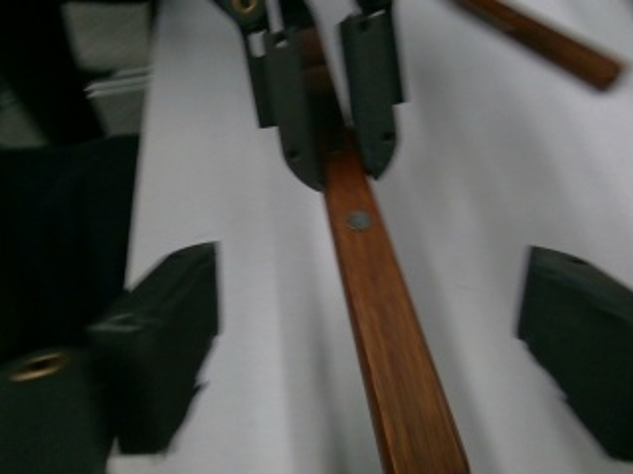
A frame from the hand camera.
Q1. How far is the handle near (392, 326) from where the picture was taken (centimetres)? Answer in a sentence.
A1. It's about 9.6 cm away.

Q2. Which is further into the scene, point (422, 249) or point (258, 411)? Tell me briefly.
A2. Point (422, 249), I'd say.

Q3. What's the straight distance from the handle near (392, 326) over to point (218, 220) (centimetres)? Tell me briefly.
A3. Roughly 10.9 cm.

